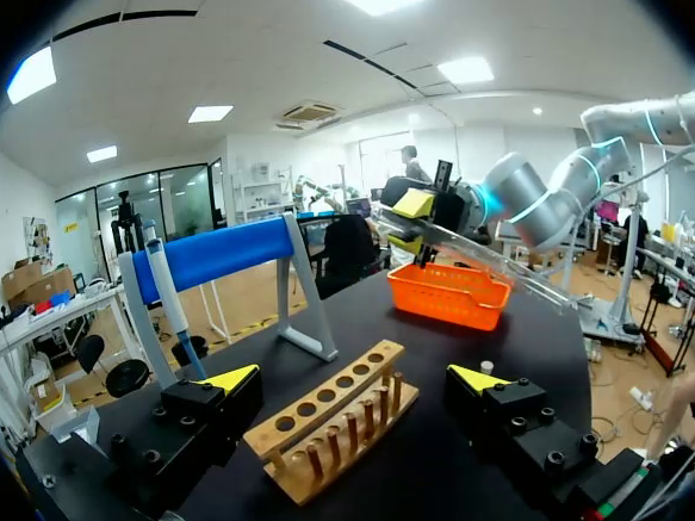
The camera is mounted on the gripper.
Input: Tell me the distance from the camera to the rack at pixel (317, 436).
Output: 0.26 metres
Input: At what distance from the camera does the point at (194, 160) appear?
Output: 4.68 metres
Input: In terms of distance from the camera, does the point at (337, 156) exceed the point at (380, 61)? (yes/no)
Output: Yes
